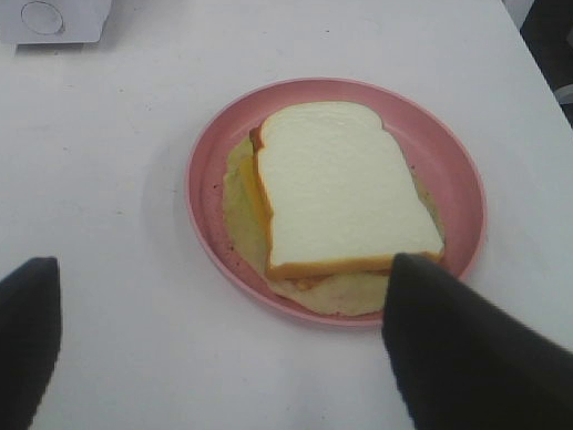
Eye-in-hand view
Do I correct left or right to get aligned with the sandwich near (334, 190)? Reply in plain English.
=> In the photo, the sandwich near (334, 190) is found to the right of the gripper.
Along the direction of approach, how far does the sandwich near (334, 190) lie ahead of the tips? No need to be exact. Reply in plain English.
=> In the pointing direction, the distance still to close between the jaws and the sandwich near (334, 190) is 23 cm.
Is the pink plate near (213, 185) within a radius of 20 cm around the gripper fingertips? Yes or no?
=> No
